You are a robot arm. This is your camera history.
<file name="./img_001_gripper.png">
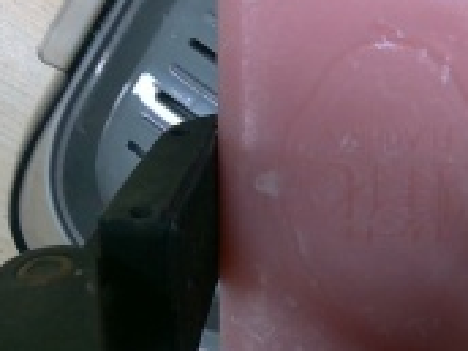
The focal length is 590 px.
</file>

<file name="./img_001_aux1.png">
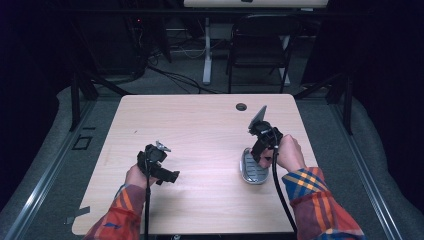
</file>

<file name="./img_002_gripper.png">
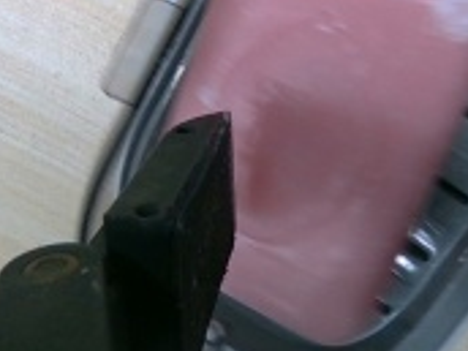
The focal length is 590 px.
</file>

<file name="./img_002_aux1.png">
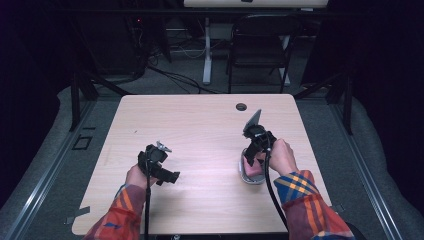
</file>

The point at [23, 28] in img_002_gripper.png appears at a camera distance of 177 mm.
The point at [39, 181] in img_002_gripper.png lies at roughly 194 mm from the camera.
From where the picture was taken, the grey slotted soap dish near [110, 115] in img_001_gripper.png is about 163 mm away.
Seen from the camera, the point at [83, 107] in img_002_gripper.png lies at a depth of 183 mm.
